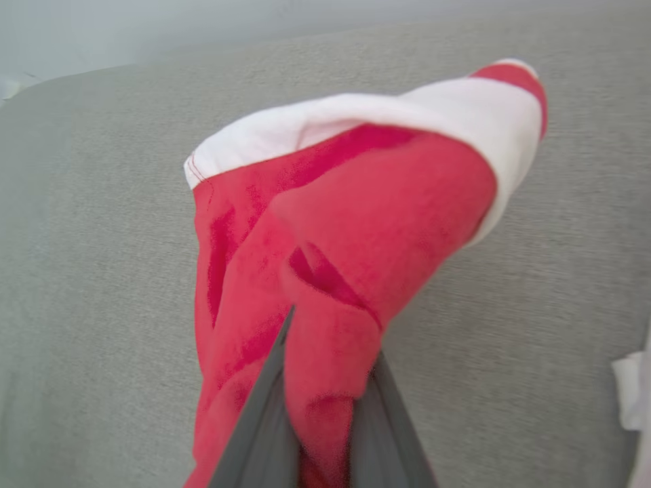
Query: Pixel column 223, row 93 to pixel column 568, row 346, how far, in m? Reply in plain English.
Result: Measured in 3D, the distance from pixel column 223, row 93 to pixel column 568, row 346 is 0.336 meters.
Query: For this image, is the camera closer to pixel column 181, row 430 or not, when compared with pixel column 568, row 346? Return a boolean.
Result: False
Query: How far is pixel column 523, row 340 away from pixel column 142, row 456, in m? Reply in plain English.
Result: The actual distance between pixel column 523, row 340 and pixel column 142, row 456 is close to 0.279 meters.
